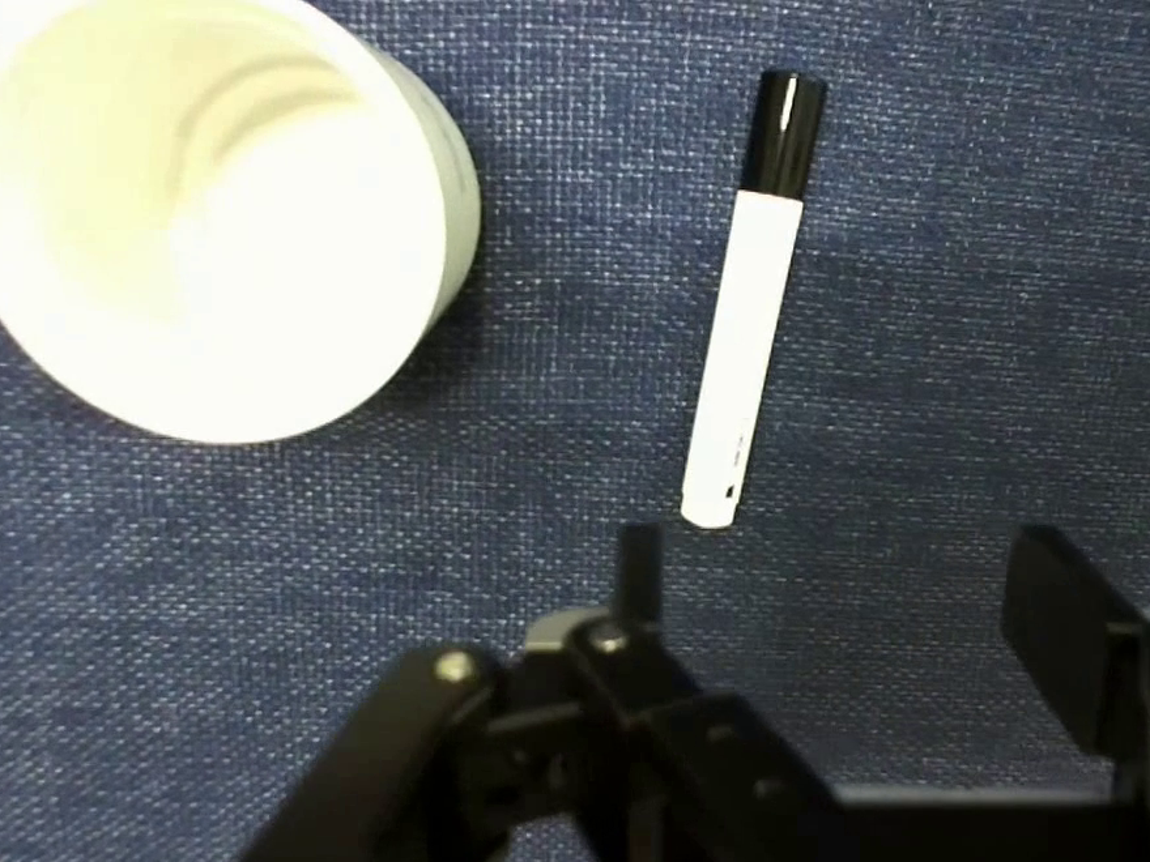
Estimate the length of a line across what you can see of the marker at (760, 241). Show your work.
True size ≈ 14.7 cm
Endpoints: (701, 527), (796, 73)
Size in pixels = √((796 - 701)² + (527 - 73)²) = 464 px
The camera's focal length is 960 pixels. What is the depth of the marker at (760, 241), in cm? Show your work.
Depth = focal length · true size / size in pixels = 960 · 14.7 / 464 = 30.4 cm
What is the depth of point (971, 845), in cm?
8.9
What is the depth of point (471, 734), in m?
0.106
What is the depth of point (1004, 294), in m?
0.316
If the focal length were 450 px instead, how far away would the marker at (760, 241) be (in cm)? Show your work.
Depth = focal length · true size / size in pixels = 450 · 14.7 / 464 = 14.3 cm
